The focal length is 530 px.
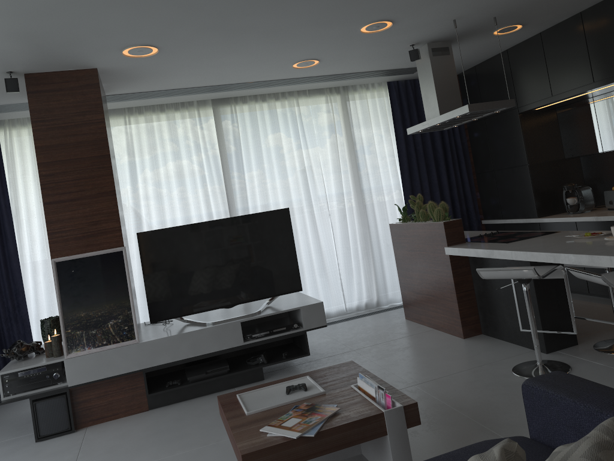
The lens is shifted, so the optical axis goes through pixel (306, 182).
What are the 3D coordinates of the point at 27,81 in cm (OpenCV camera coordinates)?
(-201, -73, 382)

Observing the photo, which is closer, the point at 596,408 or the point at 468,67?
the point at 596,408

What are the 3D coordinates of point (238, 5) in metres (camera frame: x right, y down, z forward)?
(-0.42, -1.08, 3.22)

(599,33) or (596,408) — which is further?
(599,33)

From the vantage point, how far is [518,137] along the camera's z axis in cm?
557

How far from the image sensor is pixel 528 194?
556cm

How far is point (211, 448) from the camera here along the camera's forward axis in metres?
3.04

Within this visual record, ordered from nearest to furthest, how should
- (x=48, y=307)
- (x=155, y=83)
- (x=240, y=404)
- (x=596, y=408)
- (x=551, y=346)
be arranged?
1. (x=596, y=408)
2. (x=240, y=404)
3. (x=551, y=346)
4. (x=155, y=83)
5. (x=48, y=307)

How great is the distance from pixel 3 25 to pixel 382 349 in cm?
355

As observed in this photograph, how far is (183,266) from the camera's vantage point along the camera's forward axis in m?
4.16

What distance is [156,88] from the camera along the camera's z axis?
15.8ft

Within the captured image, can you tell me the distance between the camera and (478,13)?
4.18m

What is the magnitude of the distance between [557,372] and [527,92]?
393cm

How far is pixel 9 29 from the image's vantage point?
9.93ft

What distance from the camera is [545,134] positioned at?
559cm

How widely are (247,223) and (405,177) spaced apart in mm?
2491

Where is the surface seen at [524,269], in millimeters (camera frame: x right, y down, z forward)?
(1295, 511, 3147)

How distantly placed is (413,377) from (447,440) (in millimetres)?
974

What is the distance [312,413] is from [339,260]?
356cm

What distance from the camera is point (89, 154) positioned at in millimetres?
3891

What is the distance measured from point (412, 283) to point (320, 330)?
1103 millimetres

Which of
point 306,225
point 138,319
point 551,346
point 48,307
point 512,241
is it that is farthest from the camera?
point 306,225
